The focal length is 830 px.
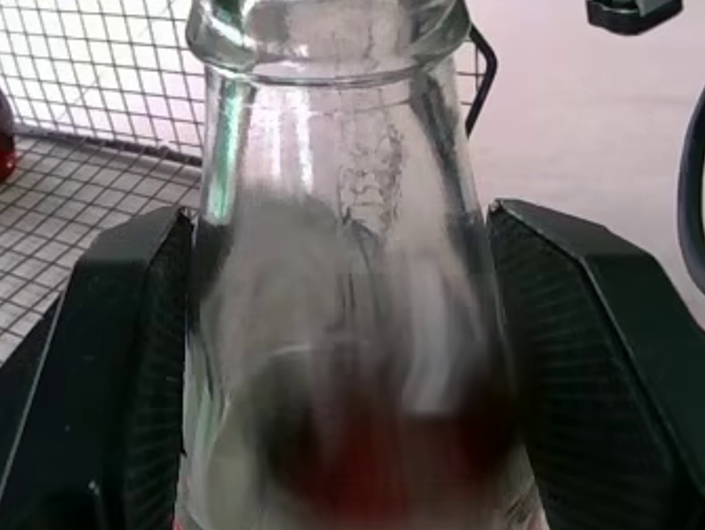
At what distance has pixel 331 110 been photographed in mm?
84

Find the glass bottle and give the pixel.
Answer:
(341, 364)

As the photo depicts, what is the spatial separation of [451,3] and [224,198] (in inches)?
1.27

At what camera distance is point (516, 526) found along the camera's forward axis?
0.314 feet

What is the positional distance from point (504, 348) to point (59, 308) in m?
0.048

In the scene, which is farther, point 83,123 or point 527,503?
point 83,123

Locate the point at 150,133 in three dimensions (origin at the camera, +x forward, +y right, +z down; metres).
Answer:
(0.381, -0.095, -0.062)

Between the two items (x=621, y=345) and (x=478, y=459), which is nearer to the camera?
(x=621, y=345)

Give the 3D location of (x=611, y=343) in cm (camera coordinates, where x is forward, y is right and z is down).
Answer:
(7.2, 2.1, 0.6)

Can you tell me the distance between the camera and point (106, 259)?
0.082 m

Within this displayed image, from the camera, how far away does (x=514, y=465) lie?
0.094m

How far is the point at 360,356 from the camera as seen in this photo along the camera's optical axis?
8.7cm

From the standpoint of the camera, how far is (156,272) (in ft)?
0.275

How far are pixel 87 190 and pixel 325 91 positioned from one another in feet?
0.964

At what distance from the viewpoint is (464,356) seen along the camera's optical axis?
89mm

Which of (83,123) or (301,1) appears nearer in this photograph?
(301,1)

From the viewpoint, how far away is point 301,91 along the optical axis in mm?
83
